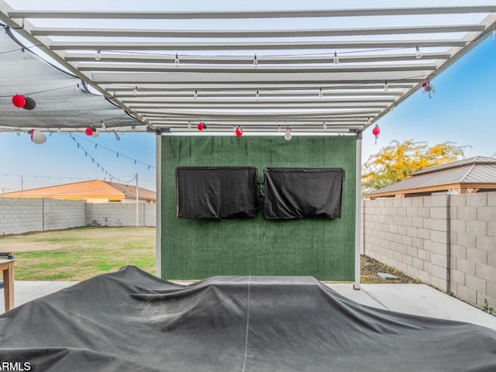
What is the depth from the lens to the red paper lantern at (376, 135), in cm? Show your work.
Edge pixels: (376, 124), (376, 144)
True size parallel to the image plane ≈ 25.2 cm
Size in the image = 144 - 124 = 20 px
Focal length ≈ 290 px
Distance = focal length * true size / size in the image = 290 * 25.2 / 20 = 365.4 cm
